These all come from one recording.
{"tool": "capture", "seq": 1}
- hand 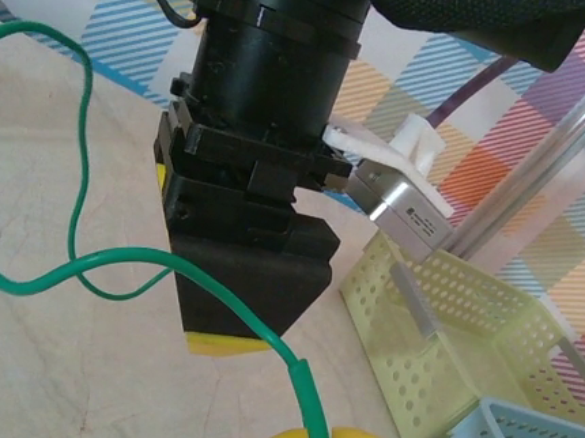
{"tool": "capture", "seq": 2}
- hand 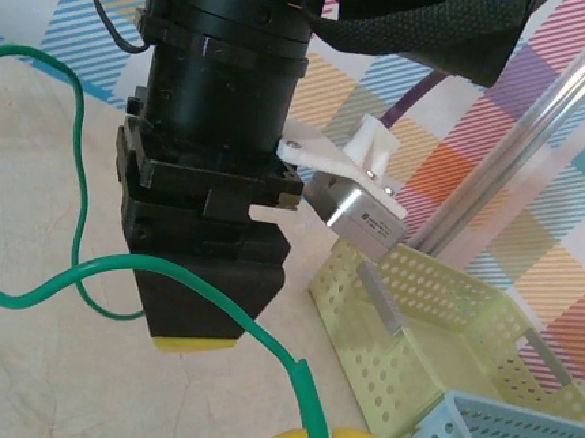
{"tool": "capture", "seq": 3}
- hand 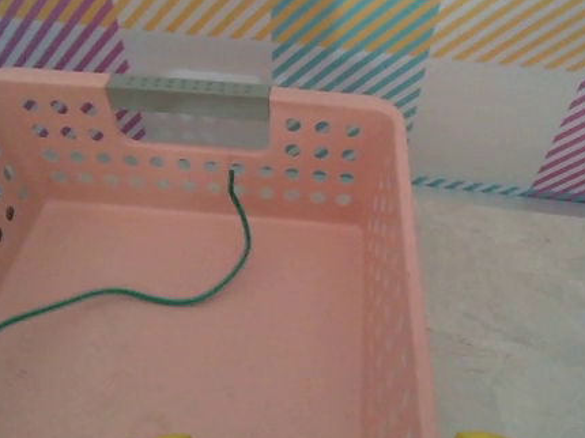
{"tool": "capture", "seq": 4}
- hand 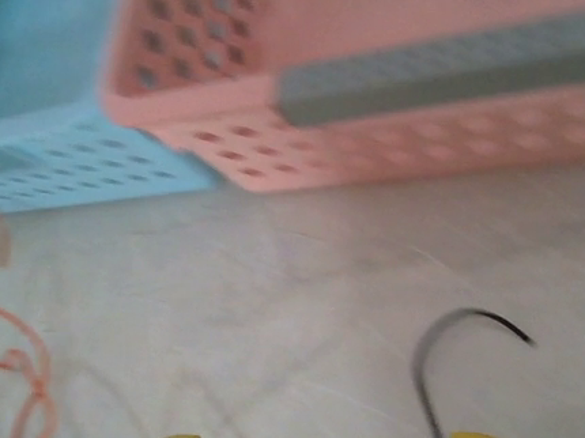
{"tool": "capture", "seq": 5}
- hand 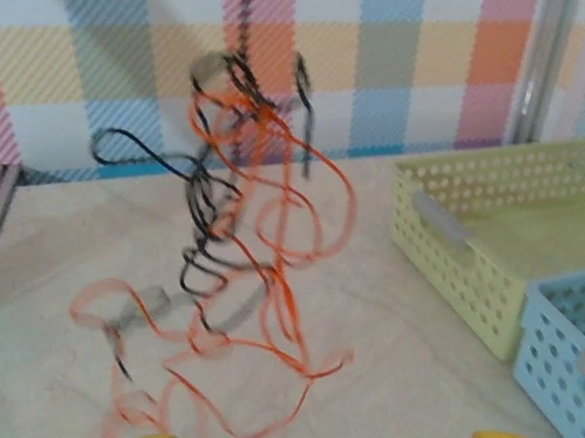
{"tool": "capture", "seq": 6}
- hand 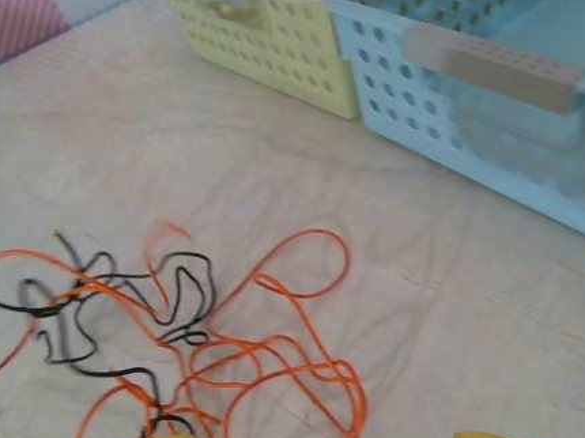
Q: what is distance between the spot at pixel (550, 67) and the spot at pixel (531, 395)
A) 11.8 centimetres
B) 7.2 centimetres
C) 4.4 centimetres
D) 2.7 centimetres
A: A
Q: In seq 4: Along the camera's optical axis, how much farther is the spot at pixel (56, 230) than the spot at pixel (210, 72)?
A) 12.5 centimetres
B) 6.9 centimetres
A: B
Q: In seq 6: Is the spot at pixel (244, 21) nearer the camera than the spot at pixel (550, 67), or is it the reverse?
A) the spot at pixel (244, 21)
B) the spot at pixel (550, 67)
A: B
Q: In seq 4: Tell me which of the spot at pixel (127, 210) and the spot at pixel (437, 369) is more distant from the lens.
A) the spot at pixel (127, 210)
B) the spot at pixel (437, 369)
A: A
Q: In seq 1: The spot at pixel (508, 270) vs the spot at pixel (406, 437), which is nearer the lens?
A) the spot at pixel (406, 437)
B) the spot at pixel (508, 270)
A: A
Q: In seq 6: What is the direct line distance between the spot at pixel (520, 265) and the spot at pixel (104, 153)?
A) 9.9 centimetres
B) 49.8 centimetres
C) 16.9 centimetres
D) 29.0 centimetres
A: D
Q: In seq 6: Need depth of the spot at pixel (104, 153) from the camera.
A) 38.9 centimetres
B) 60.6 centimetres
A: A
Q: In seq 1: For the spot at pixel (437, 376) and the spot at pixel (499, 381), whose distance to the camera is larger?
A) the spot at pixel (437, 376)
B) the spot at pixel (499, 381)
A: B
